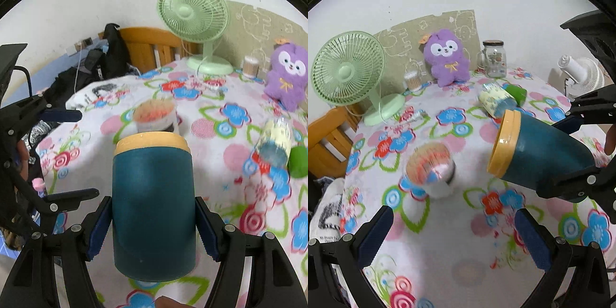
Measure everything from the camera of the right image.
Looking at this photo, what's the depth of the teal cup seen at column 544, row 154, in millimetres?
about 103 millimetres
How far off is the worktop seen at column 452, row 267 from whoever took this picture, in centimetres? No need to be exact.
about 16 centimetres
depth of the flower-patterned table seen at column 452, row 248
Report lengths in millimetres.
about 176 millimetres
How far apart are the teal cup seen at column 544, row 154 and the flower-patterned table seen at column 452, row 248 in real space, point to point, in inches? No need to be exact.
about 7 inches
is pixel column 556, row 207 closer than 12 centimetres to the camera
no
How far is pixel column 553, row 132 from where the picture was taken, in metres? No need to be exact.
about 0.11 metres
